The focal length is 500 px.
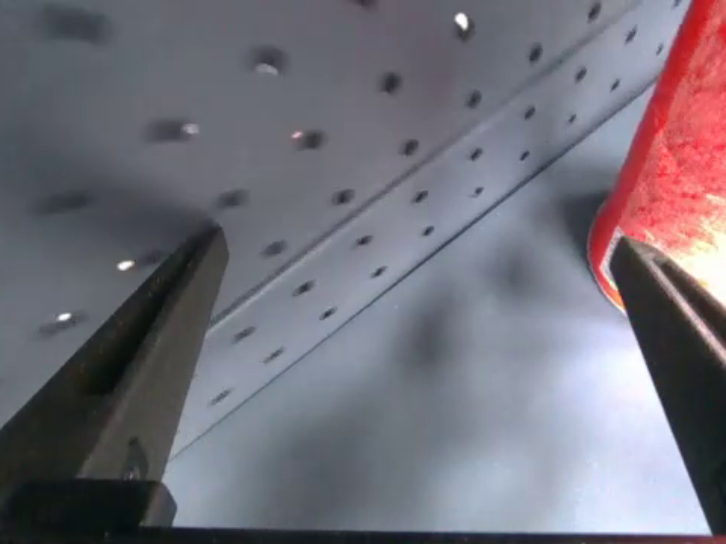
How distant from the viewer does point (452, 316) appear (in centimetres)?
19.0

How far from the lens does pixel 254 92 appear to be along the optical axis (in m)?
0.109

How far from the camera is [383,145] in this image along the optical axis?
143 mm

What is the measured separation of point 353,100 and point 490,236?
0.322 feet

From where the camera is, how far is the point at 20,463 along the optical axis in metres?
0.069

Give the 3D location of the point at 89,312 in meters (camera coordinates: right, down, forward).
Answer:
(-0.068, 0.010, 0.124)

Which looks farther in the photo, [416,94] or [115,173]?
[416,94]

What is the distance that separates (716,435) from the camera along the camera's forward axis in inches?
3.30

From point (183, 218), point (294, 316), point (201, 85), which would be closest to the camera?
point (201, 85)

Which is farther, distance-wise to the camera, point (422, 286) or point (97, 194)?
point (422, 286)

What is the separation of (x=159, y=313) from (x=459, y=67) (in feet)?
0.333

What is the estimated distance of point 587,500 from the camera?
152mm

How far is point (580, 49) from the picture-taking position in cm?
16.3

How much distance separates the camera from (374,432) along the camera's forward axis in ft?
0.579

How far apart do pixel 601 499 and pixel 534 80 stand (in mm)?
137

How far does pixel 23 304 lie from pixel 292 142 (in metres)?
0.072

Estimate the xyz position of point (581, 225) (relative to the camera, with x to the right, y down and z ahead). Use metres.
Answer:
(0.088, -0.019, 0.195)

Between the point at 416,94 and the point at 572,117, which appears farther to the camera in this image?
the point at 572,117

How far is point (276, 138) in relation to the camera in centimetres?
12.0

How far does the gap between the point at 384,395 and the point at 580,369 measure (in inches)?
2.77

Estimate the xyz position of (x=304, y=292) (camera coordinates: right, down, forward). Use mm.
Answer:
(-20, 7, 171)

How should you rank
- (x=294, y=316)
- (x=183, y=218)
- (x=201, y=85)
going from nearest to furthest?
(x=201, y=85) < (x=183, y=218) < (x=294, y=316)

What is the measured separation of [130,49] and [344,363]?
0.431 feet
